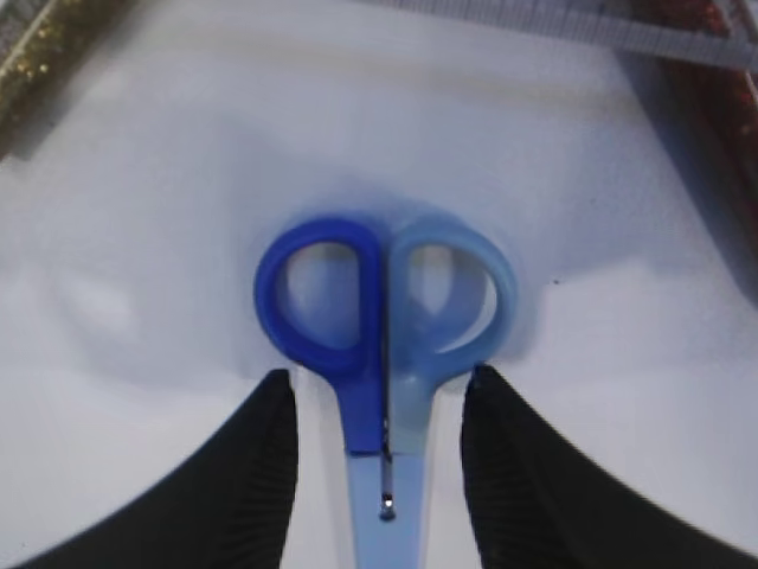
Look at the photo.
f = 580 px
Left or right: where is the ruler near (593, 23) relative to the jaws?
right
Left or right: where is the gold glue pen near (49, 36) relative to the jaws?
left
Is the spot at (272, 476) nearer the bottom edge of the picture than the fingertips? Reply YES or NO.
YES
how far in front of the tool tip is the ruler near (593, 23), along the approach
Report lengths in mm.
6 millimetres
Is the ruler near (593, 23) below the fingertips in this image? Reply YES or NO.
NO
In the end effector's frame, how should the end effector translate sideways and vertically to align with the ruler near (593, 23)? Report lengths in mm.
right 37 millimetres, up 69 millimetres
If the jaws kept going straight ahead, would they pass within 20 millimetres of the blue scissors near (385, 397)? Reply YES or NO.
YES
